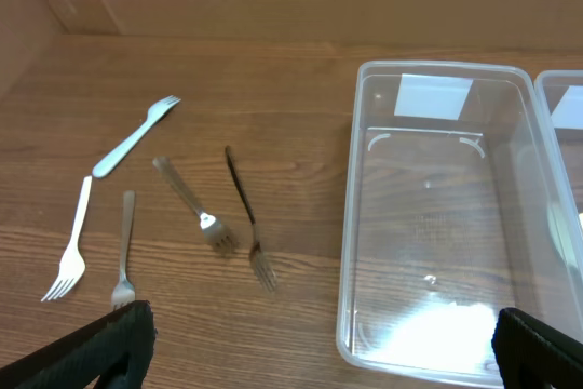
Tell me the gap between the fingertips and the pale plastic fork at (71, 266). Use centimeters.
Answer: Estimated at 39.6 centimeters.
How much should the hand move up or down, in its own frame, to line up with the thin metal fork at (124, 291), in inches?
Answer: Shift 6.9 inches down.
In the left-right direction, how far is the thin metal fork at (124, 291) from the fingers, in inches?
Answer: Estimate: 8.2 inches left.
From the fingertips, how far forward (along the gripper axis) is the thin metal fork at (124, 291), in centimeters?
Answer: About 21.0 centimeters.
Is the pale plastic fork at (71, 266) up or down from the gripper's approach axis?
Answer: Shift down.
